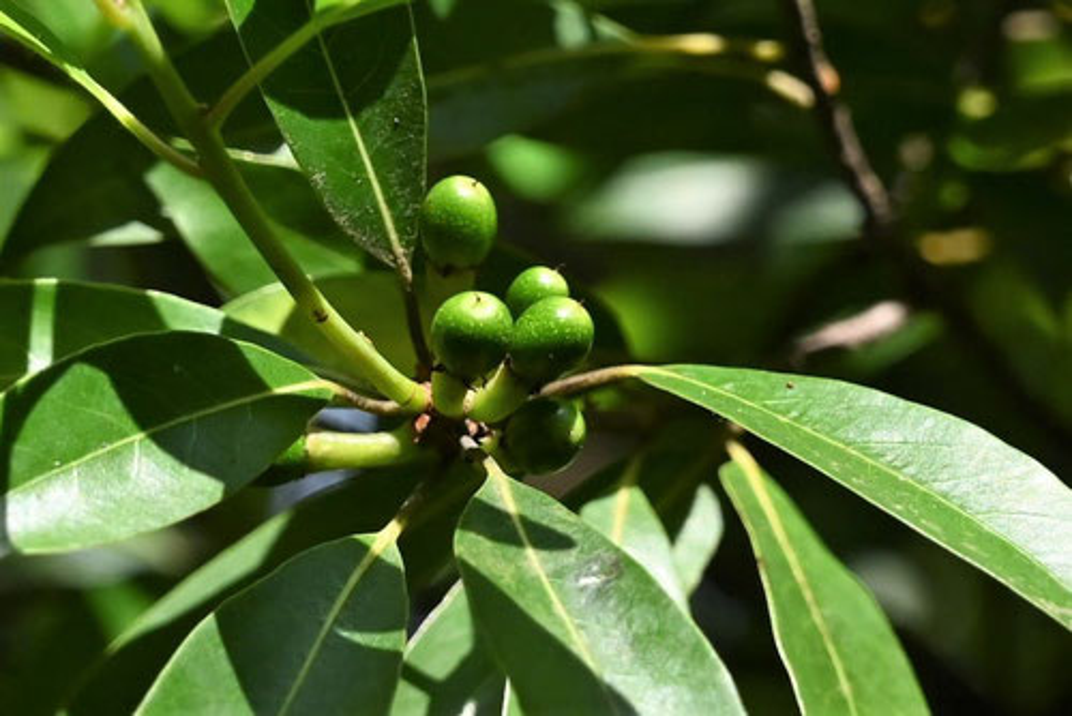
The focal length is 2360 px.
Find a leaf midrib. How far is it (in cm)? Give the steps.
Pixel: (166, 427)
Edges: (7, 491), (318, 378)
Apparent size = sqrt((318 - 7)^2 + (491 - 378)^2) = 331 px
Real size ≈ 4.2 cm
Distance from the camera = focal length * real size / apparent size = 2360 * 4.2 / 331 = 29.9 cm
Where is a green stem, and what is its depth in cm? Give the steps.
Pixel: (359, 449)
Edges: (305, 453), (419, 446)
Apparent size = sqrt((419 - 305)^2 + (453 - 446)^2) = 114 px
Real size ≈ 1.5 cm
Distance from the camera = focal length * real size / apparent size = 2360 * 1.5 / 114 = 31.1 cm
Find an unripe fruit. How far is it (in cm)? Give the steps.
Pixel: (457, 224)
Edges: (453, 269), (462, 176)
Apparent size = sqrt((462 - 453)^2 + (269 - 176)^2) = 93 px
Real size ≈ 1.2 cm
Distance from the camera = focal length * real size / apparent size = 2360 * 1.2 / 93 = 30.5 cm
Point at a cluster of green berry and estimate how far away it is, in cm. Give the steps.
Pixel: (500, 339)
Edges: (447, 179), (549, 470)
Apparent size = sqrt((549 - 447)^2 + (470 - 179)^2) = 308 px
Real size ≈ 4.0 cm
Distance from the camera = focal length * real size / apparent size = 2360 * 4.0 / 308 = 30.6 cm
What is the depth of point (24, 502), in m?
0.285
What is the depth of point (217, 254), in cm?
37.6
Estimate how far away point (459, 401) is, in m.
0.311
